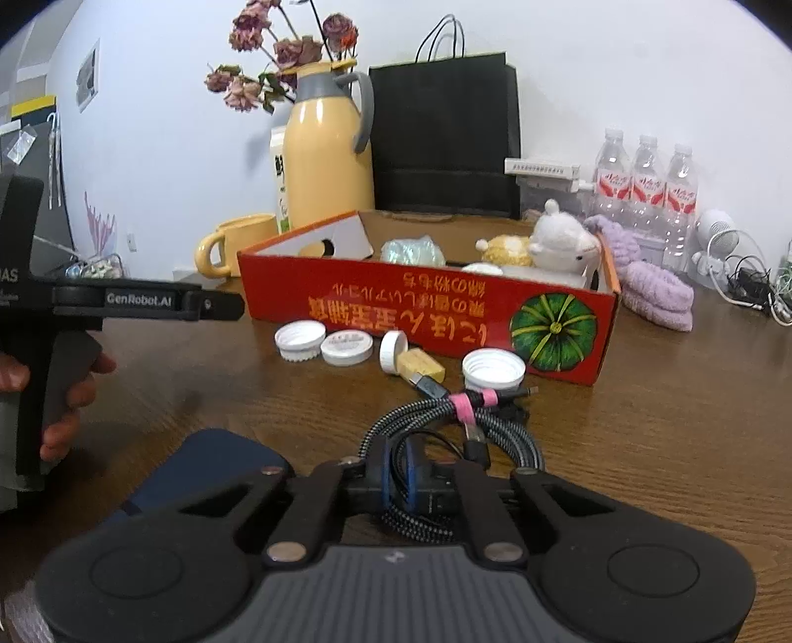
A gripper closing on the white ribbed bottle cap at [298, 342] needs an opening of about 39 millimetres.
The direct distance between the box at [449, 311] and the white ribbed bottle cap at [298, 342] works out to 118 millimetres.
